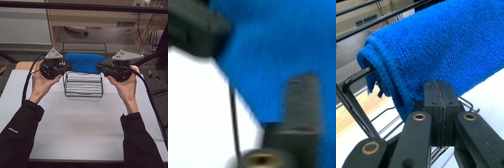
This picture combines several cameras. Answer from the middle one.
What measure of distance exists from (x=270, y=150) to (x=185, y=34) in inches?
5.40

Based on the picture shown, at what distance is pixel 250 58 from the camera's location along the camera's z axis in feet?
0.607

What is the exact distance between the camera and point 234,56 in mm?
194

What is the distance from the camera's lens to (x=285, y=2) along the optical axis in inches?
6.67

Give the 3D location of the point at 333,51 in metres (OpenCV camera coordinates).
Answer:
(0.034, -0.014, 0.151)

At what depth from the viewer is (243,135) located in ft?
1.578

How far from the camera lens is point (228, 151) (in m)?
0.460

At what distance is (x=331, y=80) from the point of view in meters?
0.149

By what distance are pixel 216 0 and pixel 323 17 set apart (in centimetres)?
7.5

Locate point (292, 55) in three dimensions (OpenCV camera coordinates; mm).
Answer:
(19, -13, 166)

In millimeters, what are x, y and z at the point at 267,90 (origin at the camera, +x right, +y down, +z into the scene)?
(8, 3, 175)

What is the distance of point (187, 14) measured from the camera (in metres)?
0.195

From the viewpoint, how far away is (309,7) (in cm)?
16.0

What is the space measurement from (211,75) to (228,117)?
103 millimetres

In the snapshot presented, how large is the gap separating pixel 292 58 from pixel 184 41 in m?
0.065

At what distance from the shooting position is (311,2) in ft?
0.526
